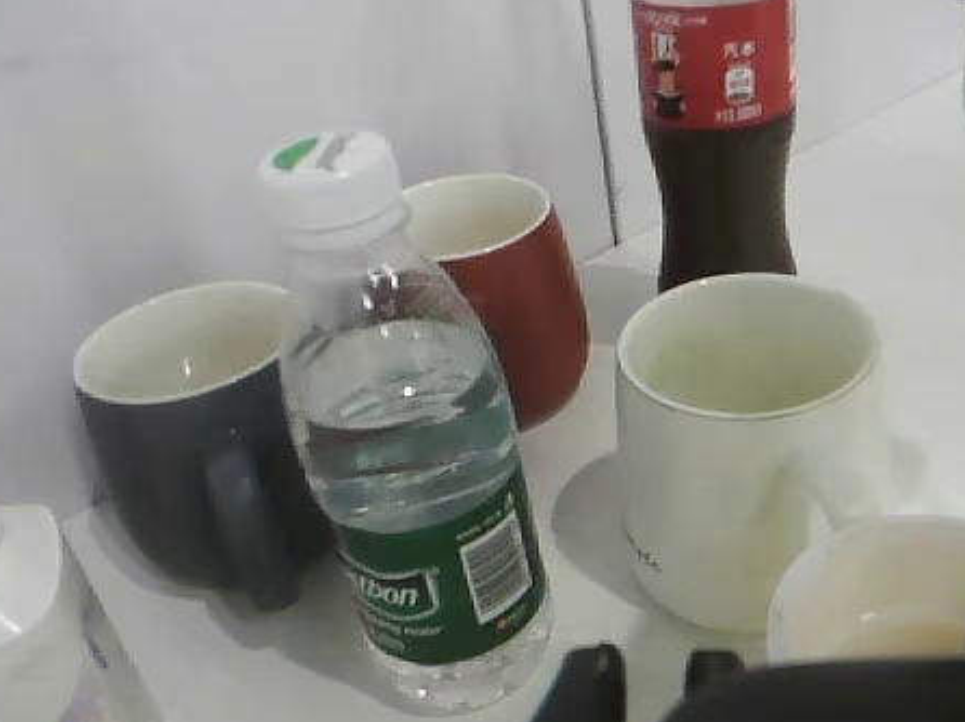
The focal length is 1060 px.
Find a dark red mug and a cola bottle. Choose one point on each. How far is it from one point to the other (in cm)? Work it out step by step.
Dark red mug: pixel (503, 284), depth ≈ 40.7 cm
Cola bottle: pixel (715, 111), depth ≈ 39.4 cm
Offset across the image ≈ 10.1 cm
Depth offset = 40.7 − 39.4 = 1.3 cm
Total distance = √(offset across the image² + depth offset²) = √(10.1² + 1.3²) = 10.2 cm
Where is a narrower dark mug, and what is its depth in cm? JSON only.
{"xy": [184, 422], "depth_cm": 33.5}
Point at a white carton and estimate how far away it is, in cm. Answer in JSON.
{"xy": [22, 716], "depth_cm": 25.3}
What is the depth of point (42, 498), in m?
0.425
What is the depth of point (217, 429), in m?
0.336
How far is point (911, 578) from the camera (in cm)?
27.1
